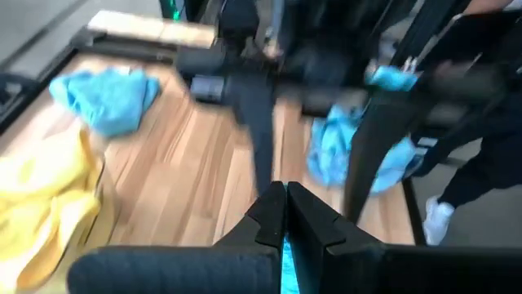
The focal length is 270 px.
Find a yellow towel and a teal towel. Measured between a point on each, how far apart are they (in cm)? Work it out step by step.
Yellow towel: at (50, 175), depth ≈ 30.2 cm
Teal towel: at (109, 96), depth ≈ 49.7 cm
Difference across the image ≈ 13.7 cm
Depth difference = 49.7 - 30.2 = 19.5 cm
Straight-line distance = √(difference across the image² + depth difference²) = √(13.7² + 19.5²) = 23.8 cm
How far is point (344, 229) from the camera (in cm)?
6.7
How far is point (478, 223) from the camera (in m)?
1.44
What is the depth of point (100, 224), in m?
0.39
